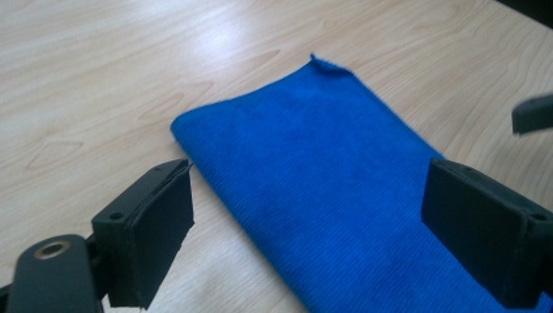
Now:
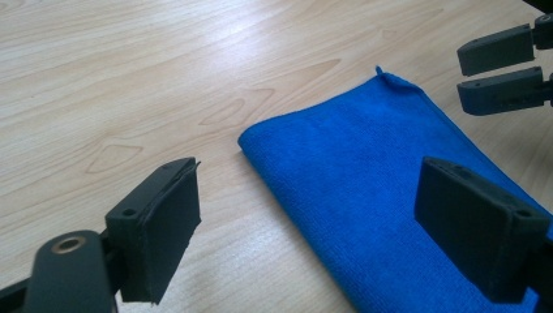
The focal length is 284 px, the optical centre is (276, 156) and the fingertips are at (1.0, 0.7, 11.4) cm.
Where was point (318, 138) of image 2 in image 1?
[248, 123]
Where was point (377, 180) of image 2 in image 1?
[304, 157]
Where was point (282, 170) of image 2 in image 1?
[206, 151]
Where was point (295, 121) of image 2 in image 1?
[225, 108]
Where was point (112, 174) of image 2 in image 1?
[52, 168]
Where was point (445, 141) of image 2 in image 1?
[373, 118]
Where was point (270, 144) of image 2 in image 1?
[197, 129]
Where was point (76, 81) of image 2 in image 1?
[20, 86]
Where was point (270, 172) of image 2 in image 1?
[196, 154]
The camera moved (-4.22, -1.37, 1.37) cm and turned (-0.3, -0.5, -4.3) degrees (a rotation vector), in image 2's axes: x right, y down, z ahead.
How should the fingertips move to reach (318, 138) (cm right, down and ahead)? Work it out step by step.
In image 1: (248, 123)
Lens distortion: small
With the camera's turn undone = (248, 123) rotated by (0.3, 0.5, 4.3) degrees = (253, 120)
Disparity in x = 253 - 318 = -65 px
Pixels from centre = 253 - 276 = -23 px
Depth = (focal length * move right - pixels from centre * move ahead) / disparity = (284 * (-4.22) - (-23) * 1.37) / (-65) = (-1198.48 - (-31.51)) / (-65) = -1166.97 / (-65) = 18.0 cm
Right of the camera = (x - centre x) * depth / focal length = (318 - 276) * 18.0 / 284 = 2.7 cm
Down from the camera = (y - centre y) * depth / focal length = (138 - 156) * 18.0 / 284 = -1.1 cm
From the fingertips = (right, down, depth) - fingertips = (2.7, -1.1, 18.0) - (1.0, 0.7, 11.4) = (1.7, -1.8, 6.6) cm
Would closing now pinch that exact spot? no
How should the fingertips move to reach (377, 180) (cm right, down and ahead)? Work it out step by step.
In image 1: (304, 157)
Lens distortion: small
With the camera's turn undone = (304, 157) rotated by (0.3, 0.5, 4.3) degrees = (306, 158)
Disparity in x = 306 - 377 = -71 px
Pixels from centre = 306 - 276 = 30 px
Depth = (focal length * move right - pixels from centre * move ahead) / disparity = (284 * (-4.22) - 30 * 1.37) / (-71) = (-1198.48 - 41.1) / (-71) = -1239.58 / (-71) = 17.5 cm
Right of the camera = (x - centre x) * depth / focal length = (377 - 276) * 17.5 / 284 = 6.2 cm
Down from the camera = (y - centre y) * depth / focal length = (180 - 156) * 17.5 / 284 = 1.5 cm
From the fingertips = (right, down, depth) - fingertips = (6.2, 1.5, 17.5) - (1.0, 0.7, 11.4) = (5.2, 0.8, 6.1) cm
Would closing now pinch that exact spot? no
